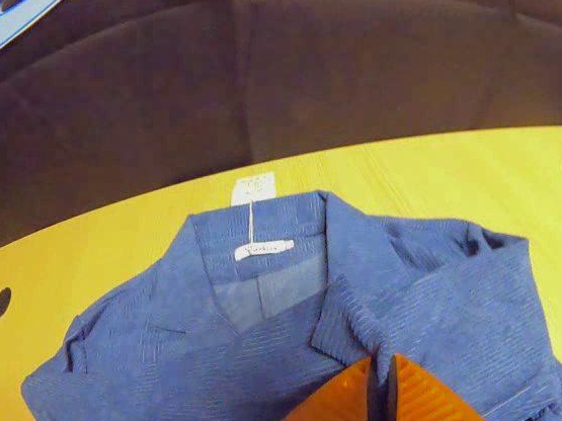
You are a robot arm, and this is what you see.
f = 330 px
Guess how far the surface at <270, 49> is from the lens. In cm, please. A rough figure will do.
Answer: About 29 centimetres from the camera.
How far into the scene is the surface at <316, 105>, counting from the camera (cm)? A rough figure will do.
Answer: It's 36 centimetres away.
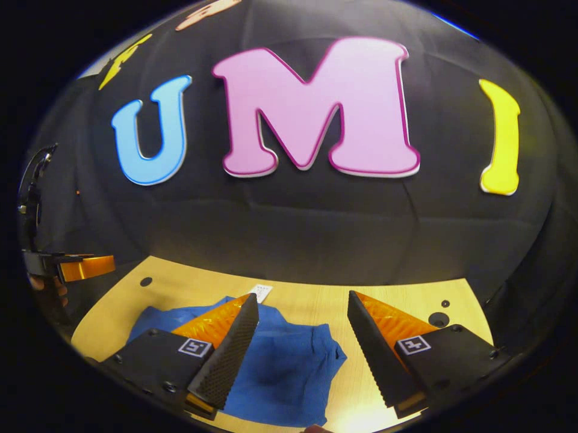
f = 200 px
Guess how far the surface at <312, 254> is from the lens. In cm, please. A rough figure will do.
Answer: About 42 centimetres from the camera.
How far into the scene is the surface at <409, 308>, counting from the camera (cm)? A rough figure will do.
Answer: It's 32 centimetres away.
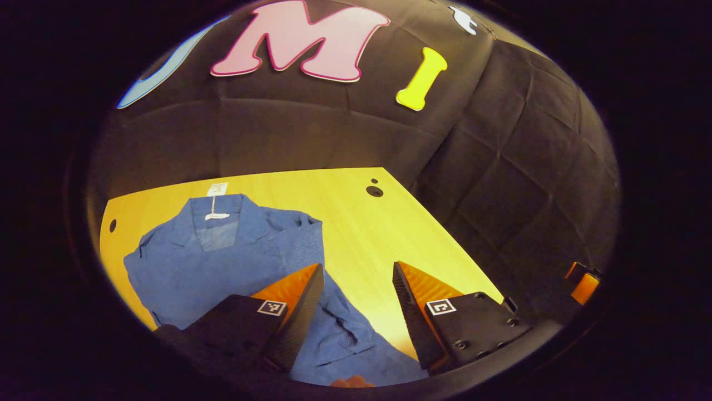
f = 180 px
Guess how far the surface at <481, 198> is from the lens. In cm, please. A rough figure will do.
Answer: About 69 centimetres from the camera.
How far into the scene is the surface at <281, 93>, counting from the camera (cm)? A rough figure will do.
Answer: It's 29 centimetres away.
